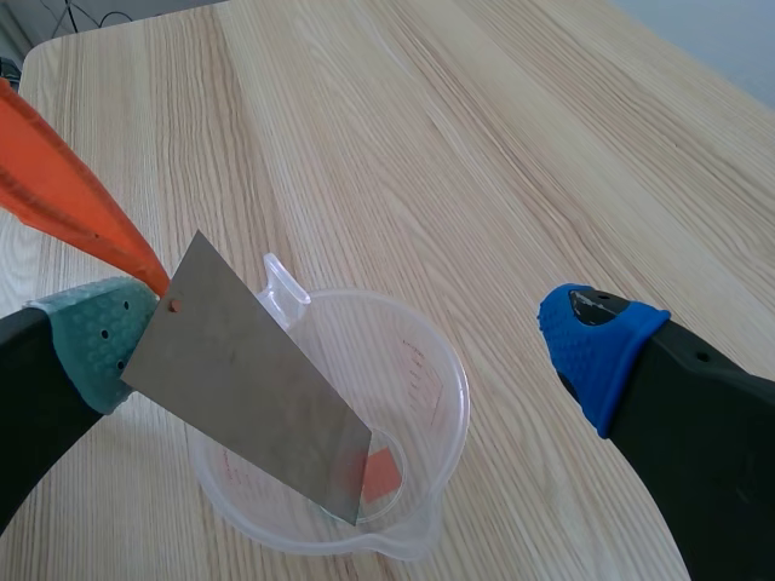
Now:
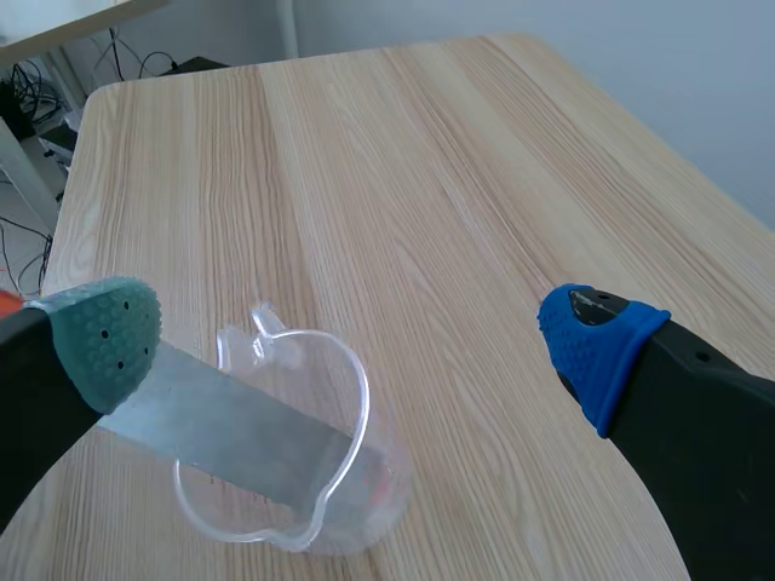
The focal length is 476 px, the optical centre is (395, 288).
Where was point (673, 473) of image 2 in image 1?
on the gripper
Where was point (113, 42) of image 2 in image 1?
[68, 8]
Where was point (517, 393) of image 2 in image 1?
[534, 344]
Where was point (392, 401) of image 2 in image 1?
[390, 364]
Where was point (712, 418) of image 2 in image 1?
on the gripper
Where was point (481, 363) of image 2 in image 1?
[490, 313]
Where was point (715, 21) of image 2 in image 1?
out of view
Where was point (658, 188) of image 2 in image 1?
[677, 100]
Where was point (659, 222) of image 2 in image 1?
[681, 138]
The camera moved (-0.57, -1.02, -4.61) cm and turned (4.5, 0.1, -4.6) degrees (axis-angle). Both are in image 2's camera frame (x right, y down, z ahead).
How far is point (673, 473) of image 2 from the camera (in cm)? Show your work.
In image 1: it moves with the camera, so can't triangulate
Depth by eye ≈ 8.2 cm
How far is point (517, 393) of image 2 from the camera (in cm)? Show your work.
In image 1: (534, 344)
Lens distortion: small
Corrected for the turn = (534, 344) rotated by (-4.5, -0.1, 4.6) degrees = (528, 393)
Shift in x = 528 - 517 = 11 px
Pixels from centre = 528 - 395 = 133 px
Depth = (focal length · move right - pixels from centre · move ahead) / shift = (476 · (-0.57) - 133 · (-4.61)) / 11 = (-271.32 - (-613.13)) / 11 = 341.81 / 11 = 31.1 cm
